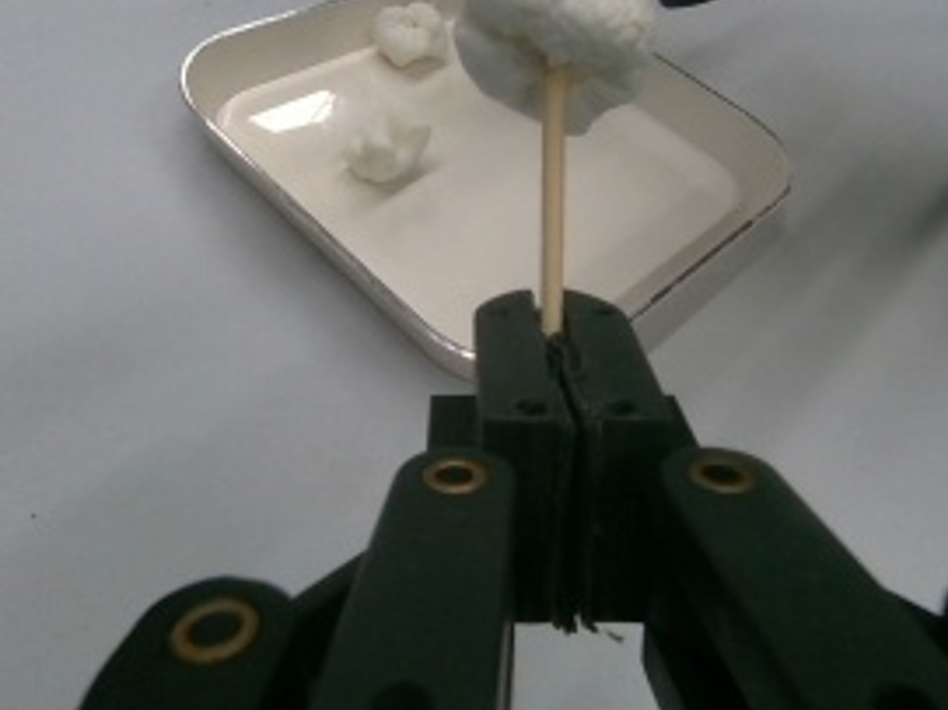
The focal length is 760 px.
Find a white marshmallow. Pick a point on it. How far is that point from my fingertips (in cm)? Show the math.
Where the fingertips would meet: at (530, 362), depth ~ 11.4 cm
White marshmallow: at (554, 12), depth ~ 10.4 cm
Ahead = object depth - fingertip depth = 10.4 - 11.4 = -1.0 cm
Right of the fingertips ~ 0.3 cm
Down from the fingertips ~ -4.9 cm
Total distance = sqrt(ahead**2 + right**2 + down**2) = sqrt((-1.0)**2 + 0.3**2 + (-4.9)**2) = 5.0 cm
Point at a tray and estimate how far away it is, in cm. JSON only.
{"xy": [680, 166], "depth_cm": 25.7}
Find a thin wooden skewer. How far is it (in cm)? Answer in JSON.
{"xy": [554, 82], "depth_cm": 11.6}
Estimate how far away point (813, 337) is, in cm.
21.9
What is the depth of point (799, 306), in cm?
22.7
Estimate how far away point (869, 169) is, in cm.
28.0
